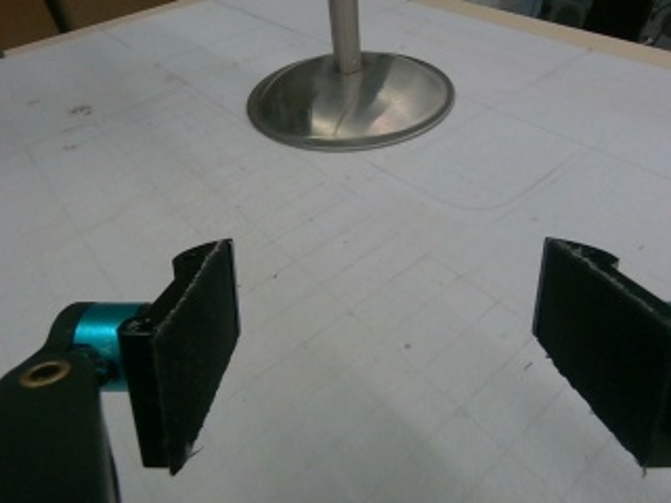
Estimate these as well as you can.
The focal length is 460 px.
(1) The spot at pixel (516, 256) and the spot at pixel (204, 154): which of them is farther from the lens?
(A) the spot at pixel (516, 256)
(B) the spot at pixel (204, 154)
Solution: B
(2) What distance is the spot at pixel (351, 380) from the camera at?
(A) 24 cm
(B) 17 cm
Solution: B
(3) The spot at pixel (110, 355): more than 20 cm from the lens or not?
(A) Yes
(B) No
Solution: B
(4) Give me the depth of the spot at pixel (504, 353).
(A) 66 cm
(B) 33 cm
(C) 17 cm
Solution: C
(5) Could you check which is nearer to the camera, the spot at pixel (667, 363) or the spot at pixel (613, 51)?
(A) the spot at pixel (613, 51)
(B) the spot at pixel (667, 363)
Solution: B
